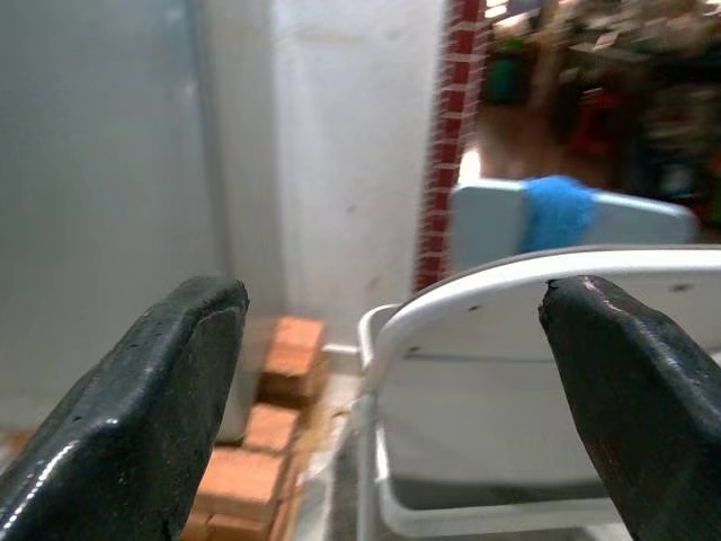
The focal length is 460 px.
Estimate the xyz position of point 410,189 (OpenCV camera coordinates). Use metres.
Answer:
(0.102, -0.153, 0.920)

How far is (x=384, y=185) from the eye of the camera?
0.93 metres

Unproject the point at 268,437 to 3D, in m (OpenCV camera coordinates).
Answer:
(-0.162, 0.305, 0.808)

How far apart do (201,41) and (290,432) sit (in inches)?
25.03

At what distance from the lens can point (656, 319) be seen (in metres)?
0.07

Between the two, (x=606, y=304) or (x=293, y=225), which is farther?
(x=293, y=225)

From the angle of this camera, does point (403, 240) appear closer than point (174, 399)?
No

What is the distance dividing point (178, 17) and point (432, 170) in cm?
53.4

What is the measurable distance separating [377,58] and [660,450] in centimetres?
87.4

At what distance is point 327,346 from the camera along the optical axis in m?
1.09

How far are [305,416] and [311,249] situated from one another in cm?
35.6

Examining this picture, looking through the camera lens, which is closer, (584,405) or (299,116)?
(584,405)

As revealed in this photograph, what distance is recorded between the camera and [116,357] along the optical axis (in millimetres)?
66

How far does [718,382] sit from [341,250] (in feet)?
3.13

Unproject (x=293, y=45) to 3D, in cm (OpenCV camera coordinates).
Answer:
(-12.4, -41.0, 84.7)

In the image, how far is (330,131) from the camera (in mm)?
896

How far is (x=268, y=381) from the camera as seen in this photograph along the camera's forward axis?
3.076 feet

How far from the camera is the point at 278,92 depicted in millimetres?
877

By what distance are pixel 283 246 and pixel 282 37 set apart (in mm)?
417

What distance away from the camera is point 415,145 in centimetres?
88.3

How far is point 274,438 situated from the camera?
31.71 inches
